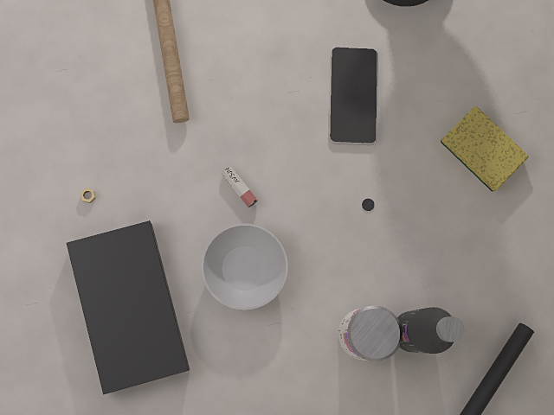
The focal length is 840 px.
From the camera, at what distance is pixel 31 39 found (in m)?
1.278

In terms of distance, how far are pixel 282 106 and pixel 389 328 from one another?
14.90 inches

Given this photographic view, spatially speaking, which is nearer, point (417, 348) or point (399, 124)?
point (417, 348)

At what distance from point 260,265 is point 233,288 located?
51mm

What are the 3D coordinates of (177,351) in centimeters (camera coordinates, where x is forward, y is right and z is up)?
(117.8, -13.8, -20.1)

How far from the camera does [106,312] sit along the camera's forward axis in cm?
118.2

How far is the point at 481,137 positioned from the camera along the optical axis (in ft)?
4.133

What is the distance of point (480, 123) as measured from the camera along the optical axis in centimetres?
126.3

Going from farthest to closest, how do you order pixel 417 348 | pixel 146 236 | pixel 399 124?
pixel 399 124
pixel 146 236
pixel 417 348

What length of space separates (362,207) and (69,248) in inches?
16.92

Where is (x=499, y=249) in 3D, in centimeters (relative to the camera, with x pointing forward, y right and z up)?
(126.1, 33.3, -6.3)

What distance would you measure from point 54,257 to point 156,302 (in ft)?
0.556

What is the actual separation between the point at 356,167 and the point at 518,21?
0.349m

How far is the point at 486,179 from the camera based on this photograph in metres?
1.253

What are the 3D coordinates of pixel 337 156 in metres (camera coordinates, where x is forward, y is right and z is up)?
(1.271, 0.091, 0.078)

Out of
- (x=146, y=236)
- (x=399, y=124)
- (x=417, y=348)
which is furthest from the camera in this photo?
(x=399, y=124)

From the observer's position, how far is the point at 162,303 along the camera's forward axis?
1187 millimetres

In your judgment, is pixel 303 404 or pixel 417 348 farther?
pixel 303 404

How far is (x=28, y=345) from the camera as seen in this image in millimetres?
1206

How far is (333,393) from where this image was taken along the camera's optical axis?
47.86 inches

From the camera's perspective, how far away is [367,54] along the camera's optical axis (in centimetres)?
129.0

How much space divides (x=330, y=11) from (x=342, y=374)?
552mm
